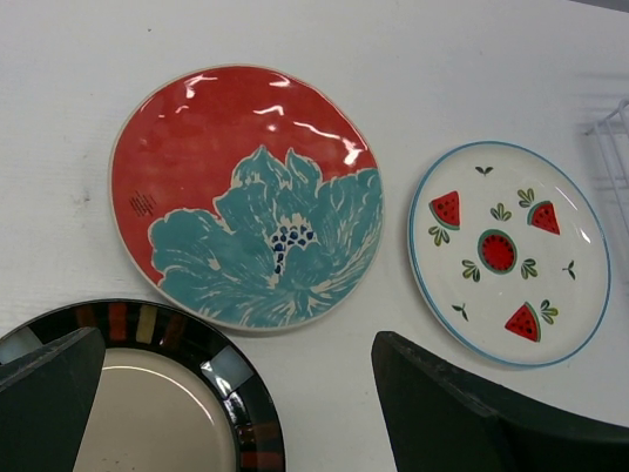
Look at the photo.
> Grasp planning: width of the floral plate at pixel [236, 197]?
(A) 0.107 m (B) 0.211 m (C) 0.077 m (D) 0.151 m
B
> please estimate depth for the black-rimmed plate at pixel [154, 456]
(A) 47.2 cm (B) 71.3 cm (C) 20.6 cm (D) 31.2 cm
D
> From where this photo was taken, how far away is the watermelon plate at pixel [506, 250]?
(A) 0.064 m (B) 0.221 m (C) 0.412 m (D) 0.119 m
C
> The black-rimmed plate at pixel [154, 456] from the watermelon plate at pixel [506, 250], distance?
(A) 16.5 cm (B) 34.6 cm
B
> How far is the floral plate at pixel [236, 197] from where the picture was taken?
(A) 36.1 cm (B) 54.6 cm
A
